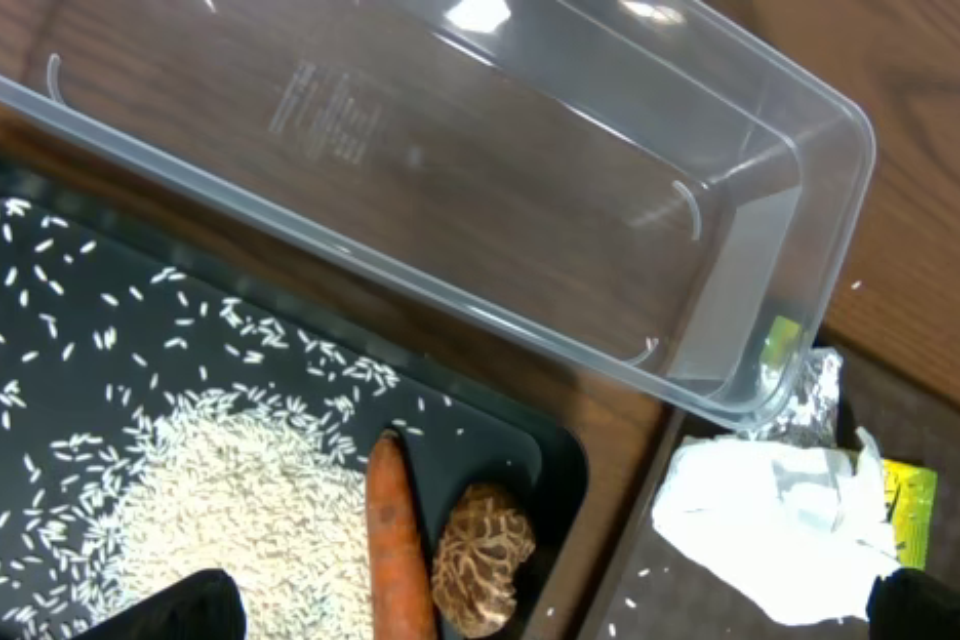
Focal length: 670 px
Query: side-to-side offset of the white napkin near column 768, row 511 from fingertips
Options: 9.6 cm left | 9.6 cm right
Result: 9.6 cm right
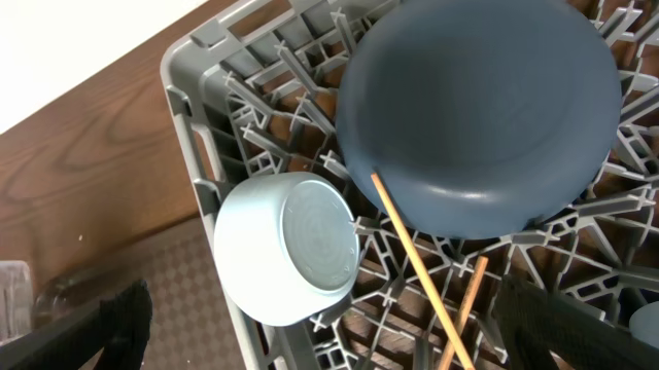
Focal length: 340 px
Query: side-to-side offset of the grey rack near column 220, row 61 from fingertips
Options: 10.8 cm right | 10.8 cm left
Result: 10.8 cm left
